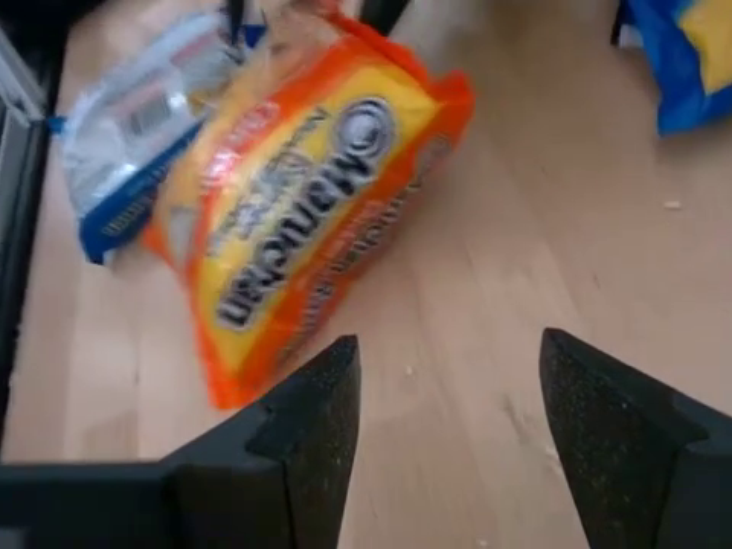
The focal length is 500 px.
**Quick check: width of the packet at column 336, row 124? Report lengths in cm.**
13.1 cm or so.

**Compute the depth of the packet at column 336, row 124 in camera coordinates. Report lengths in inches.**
That's 6.9 in.

